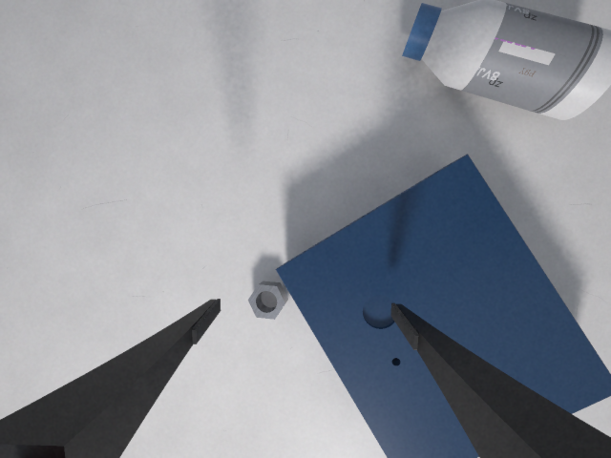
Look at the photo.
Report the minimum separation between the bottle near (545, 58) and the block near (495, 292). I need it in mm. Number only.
46
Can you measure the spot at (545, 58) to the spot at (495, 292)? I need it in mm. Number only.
137
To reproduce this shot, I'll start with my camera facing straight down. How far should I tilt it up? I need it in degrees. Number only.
7
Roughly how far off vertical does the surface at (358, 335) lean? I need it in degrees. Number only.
90
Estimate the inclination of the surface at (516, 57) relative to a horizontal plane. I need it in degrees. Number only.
33
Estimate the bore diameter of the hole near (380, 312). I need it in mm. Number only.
22
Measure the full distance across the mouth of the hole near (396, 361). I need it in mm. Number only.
5
